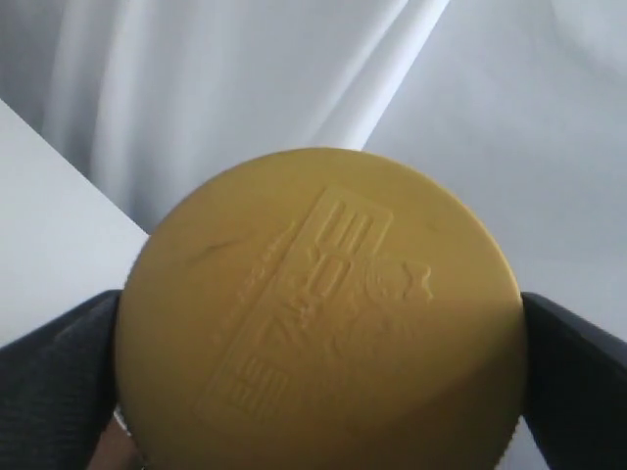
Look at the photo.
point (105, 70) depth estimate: 713 mm
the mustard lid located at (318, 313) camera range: 76 mm
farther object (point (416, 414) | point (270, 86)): Point (270, 86)
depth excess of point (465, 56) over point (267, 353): 457 mm
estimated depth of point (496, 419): 78 mm
